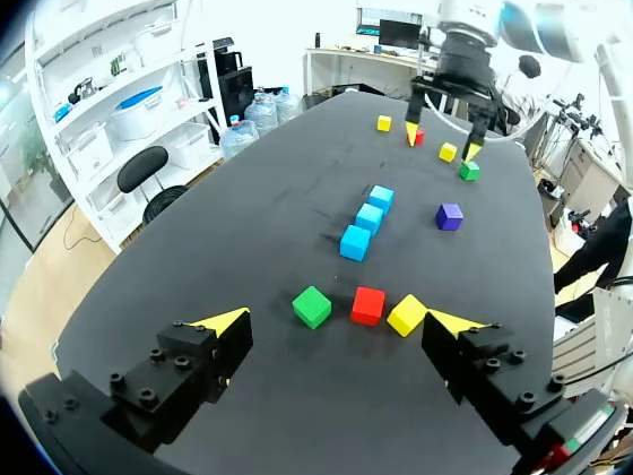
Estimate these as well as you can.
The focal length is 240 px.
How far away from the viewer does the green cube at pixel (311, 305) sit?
About 9.2 inches.

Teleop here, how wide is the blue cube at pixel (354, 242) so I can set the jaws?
About 1.3 inches.

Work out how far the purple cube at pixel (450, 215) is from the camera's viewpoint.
About 12.8 inches.

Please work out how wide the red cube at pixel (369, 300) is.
About 1.2 inches.

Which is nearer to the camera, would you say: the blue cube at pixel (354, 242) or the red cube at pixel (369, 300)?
The red cube.

